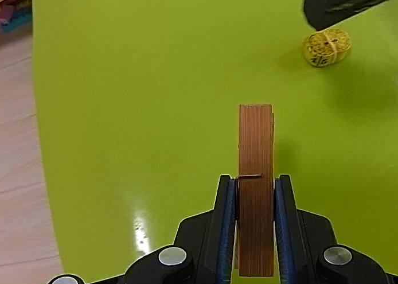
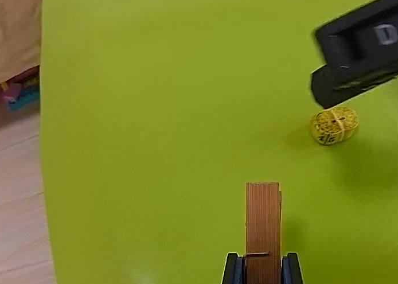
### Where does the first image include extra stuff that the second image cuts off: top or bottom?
bottom

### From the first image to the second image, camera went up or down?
up

